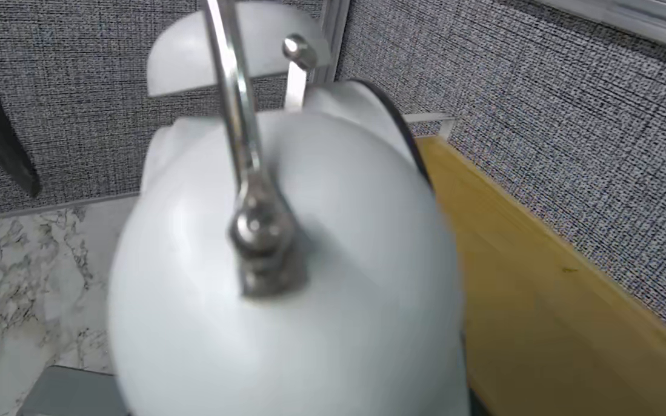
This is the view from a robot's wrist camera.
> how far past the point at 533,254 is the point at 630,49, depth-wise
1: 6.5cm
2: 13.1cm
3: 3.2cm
2
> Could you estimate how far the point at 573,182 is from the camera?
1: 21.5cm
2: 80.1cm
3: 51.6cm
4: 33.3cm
3
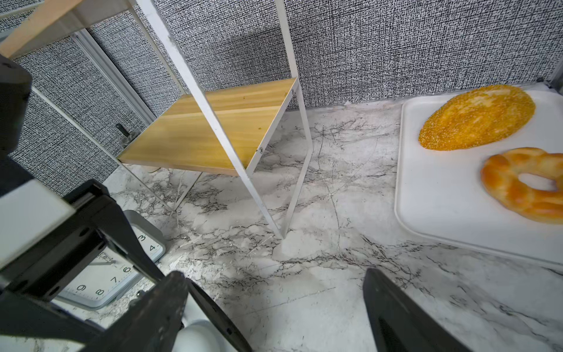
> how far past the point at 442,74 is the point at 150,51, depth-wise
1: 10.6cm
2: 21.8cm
2
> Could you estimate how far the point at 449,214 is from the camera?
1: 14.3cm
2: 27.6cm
2
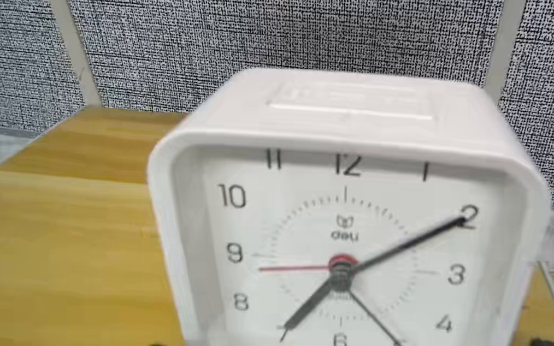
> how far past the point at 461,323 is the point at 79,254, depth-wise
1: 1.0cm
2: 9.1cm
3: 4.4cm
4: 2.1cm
2
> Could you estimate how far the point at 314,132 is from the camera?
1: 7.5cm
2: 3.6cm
1
